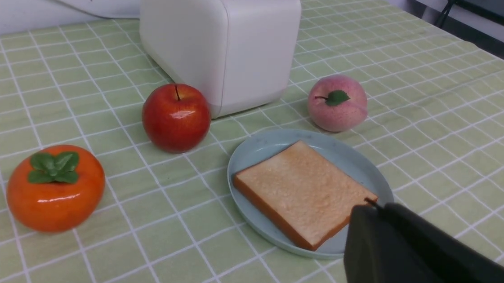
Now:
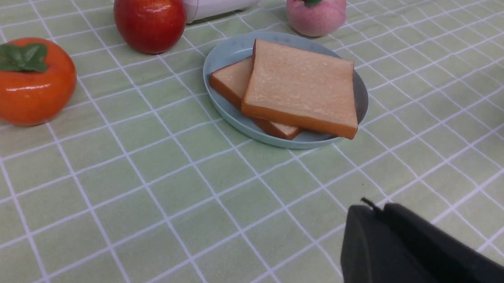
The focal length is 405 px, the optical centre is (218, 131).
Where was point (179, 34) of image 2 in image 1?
[204, 134]
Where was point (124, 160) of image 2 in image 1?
[146, 271]
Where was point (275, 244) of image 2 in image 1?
out of view
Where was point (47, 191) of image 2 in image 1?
out of view
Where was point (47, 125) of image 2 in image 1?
[74, 231]
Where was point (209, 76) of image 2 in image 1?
[233, 176]
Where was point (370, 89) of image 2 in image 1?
[395, 189]
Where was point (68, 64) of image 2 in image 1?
[97, 170]
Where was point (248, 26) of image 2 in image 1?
[270, 121]
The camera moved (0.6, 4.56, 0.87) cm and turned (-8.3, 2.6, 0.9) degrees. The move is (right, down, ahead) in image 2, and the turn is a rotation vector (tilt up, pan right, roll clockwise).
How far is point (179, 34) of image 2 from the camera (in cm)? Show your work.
In image 1: (204, 134)
Lens distortion: small
Without the rotation = (204, 134) rotated by (8.3, -2.6, -0.9) degrees = (185, 75)
Parallax in y = 75 - 34 = 41 px
Pixels from centre = 75 - 131 = -56 px
Depth = (focal length × move down - pixels from centre × move ahead) / parallax = (405 × 4.56 - (-56) × 0.87) / 41 = (1846.8 - (-48.72)) / 41 = 1895.52 / 41 = 46.2 cm
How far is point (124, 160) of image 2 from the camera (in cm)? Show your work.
In image 1: (146, 271)
Lens distortion: small
Without the rotation = (146, 271) rotated by (8.3, -2.6, -0.9) degrees = (132, 210)
Parallax in y = 210 - 160 = 50 px
Pixels from centre = 210 - 131 = 79 px
Depth = (focal length × move down - pixels from centre × move ahead) / parallax = (405 × 4.56 - 79 × 0.87) / 50 = (1846.8 - 68.73) / 50 = 1778.07 / 50 = 35.6 cm
